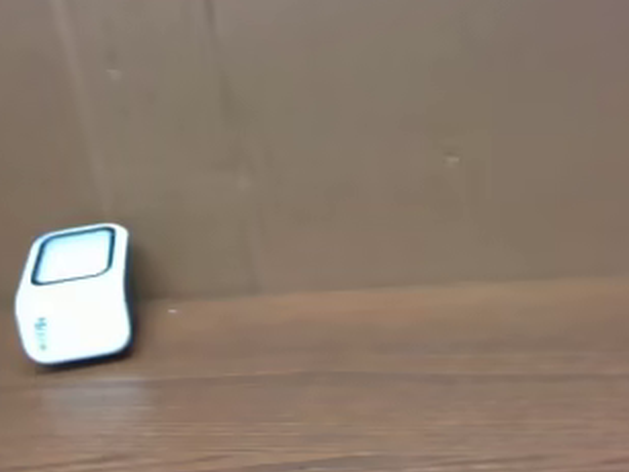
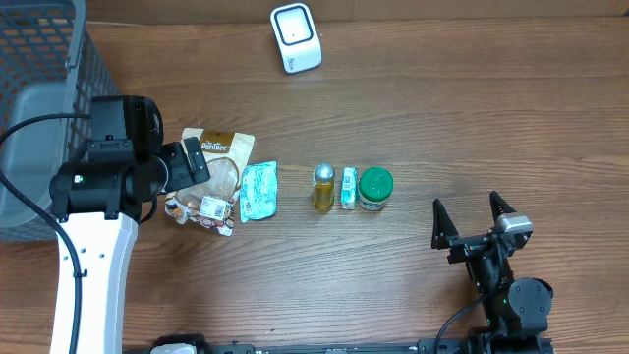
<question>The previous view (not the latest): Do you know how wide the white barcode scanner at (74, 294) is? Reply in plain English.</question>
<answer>About 0.094 m.</answer>
